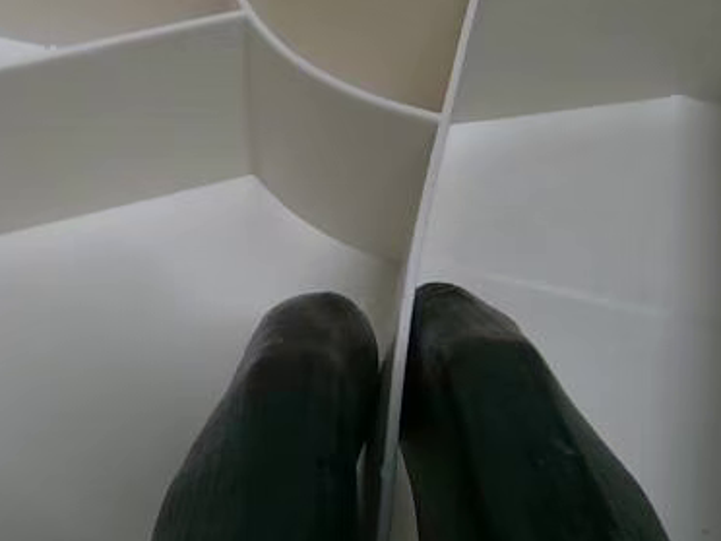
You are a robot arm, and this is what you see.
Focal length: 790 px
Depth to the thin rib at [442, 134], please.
It's about 11.9cm away.
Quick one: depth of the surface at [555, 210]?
It's about 14.2cm away.
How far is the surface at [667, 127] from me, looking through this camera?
Estimated at 14.9cm.
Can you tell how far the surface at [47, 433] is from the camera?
The camera is 12.5cm from the surface at [47, 433].
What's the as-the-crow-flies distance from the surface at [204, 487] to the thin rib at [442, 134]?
About 7.1cm, straight-line.
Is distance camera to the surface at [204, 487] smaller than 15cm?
yes
